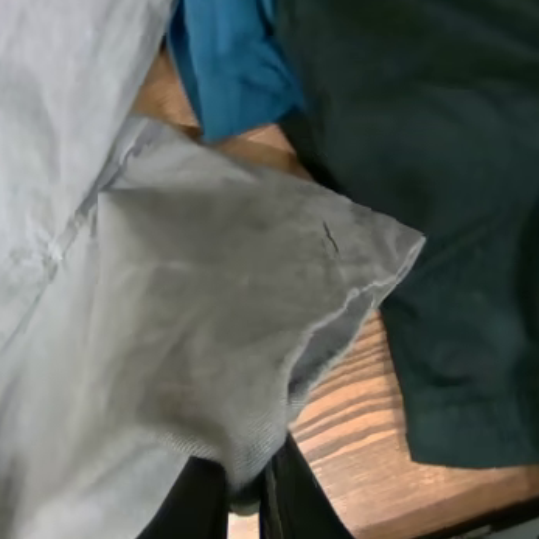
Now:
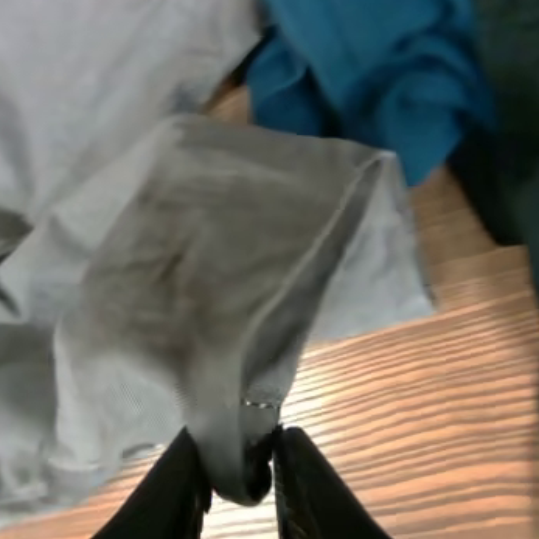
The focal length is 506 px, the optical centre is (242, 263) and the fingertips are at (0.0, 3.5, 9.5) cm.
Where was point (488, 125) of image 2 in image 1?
[301, 107]
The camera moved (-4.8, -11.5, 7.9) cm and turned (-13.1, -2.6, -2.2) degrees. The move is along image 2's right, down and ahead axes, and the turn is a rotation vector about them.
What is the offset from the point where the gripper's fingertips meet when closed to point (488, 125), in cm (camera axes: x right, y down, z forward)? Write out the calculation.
Match in image 1: (301, 107)
Lens distortion: small
With the camera's turn undone = (301, 107) rotated by (13.1, 2.6, 2.2) degrees = (341, -30)
Parallax in y = -30 - 125 = -155 px
Pixels from centre = -30 - 263 = -293 px
Depth = (focal length · move down - pixels from centre · move ahead) / parallax = (506 · (-11.5) - (-293) · 7.9) / (-155) = (-5819 - (-2314.7)) / (-155) = -3504.3 / (-155) = 22.6 cm
Right of the camera ≈ 11.1 cm
Down from the camera ≈ -6.3 cm
Offset = (right, down, depth) - fingertips = (11.1, -6.3, 22.6) - (0.0, 3.5, 9.5) = (11.1, -9.8, 13.1) cm
Is that point where the fingertips would close? no
